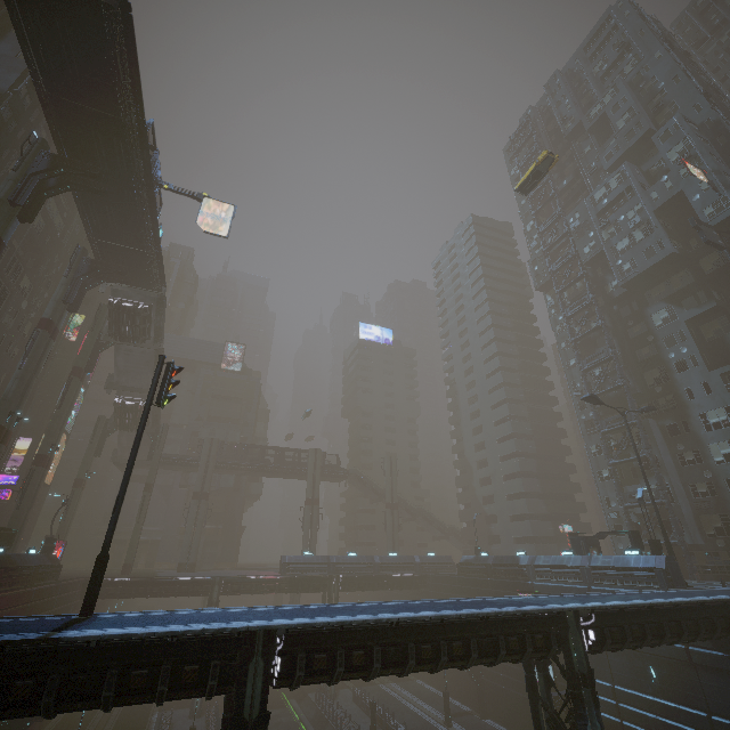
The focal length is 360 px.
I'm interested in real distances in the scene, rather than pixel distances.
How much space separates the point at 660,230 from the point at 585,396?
2339 cm

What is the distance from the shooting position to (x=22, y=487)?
32.9 m

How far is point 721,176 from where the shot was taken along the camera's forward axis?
35.0 m

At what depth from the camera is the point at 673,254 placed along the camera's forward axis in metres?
38.3

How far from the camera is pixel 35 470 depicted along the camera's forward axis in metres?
32.7

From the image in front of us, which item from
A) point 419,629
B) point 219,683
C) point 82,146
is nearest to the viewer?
point 219,683

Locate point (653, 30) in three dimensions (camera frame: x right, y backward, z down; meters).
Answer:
(39.13, -49.59, -45.49)

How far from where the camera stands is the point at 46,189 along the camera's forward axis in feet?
82.0

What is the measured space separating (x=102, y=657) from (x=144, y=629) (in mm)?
1078

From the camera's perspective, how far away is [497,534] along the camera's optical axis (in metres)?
57.8

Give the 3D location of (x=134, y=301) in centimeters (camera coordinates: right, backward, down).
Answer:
(-2417, -3819, -662)

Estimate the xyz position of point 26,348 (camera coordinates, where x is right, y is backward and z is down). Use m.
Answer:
(-26.44, -28.53, -1.29)

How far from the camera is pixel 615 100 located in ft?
163

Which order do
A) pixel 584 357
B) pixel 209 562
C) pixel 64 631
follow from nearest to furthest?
pixel 64 631
pixel 584 357
pixel 209 562

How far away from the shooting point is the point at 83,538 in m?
65.8

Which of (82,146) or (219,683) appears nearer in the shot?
(219,683)

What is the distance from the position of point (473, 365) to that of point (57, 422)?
2456 inches

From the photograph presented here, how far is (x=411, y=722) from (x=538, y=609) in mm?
31663

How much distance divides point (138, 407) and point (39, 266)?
18.5 m

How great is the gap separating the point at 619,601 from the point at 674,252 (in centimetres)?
3685

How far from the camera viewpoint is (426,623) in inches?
537

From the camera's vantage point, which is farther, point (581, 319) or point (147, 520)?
point (147, 520)

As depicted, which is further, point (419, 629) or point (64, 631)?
point (419, 629)
